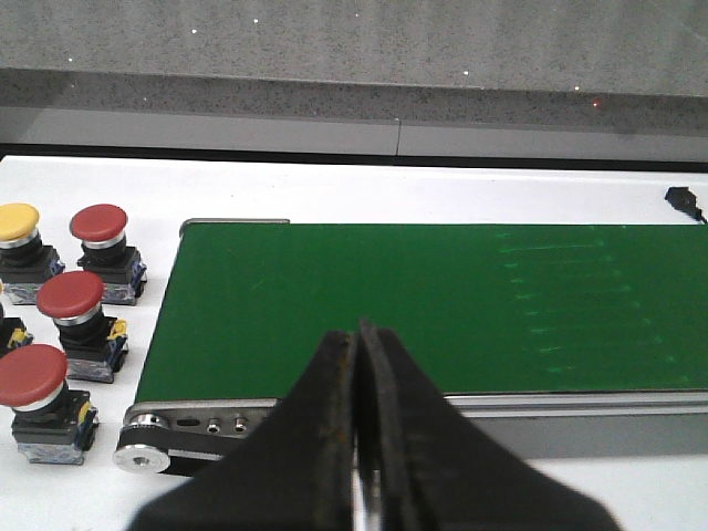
Question: Range to the spot at pixel (543, 335)? Give it in centimeters. Number only.
Answer: 33.6

Question: What depth would a depth sensor at the camera report for the spot at pixel (50, 86)? Give it in centimeters. Number only.
Answer: 53.5

Question: The spot at pixel (582, 65) further away than the spot at pixel (60, 407)? True or false?
Answer: True

Question: how far away is the spot at pixel (116, 366) from the camera in this shot
Give it in centimeters. Number only.
Answer: 37.9

Question: Could you work out the distance between the spot at pixel (582, 65) and the spot at pixel (60, 407)? Give it in centimeters. Number only.
Answer: 56.8

Question: Give me the range from the camera to the spot at pixel (117, 284). Give it in centimeters. Number only.
Answer: 41.5

Question: What's the depth to the spot at pixel (347, 226)? Give it in centimeters. Number only.
Answer: 40.8

